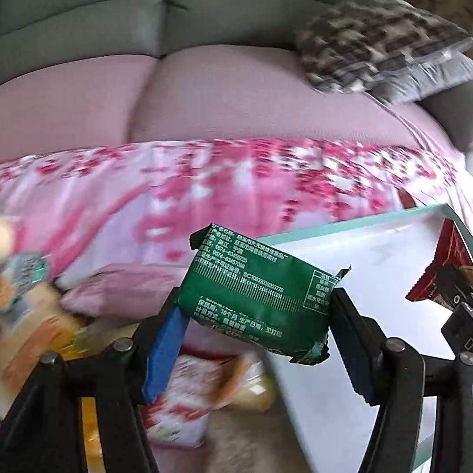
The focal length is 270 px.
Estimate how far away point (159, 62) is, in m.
0.705
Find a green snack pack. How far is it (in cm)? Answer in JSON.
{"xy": [241, 287], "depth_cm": 10.6}
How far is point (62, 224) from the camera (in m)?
0.235
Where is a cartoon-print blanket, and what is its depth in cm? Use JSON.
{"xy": [94, 208], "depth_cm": 25.5}
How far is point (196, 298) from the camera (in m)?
0.102
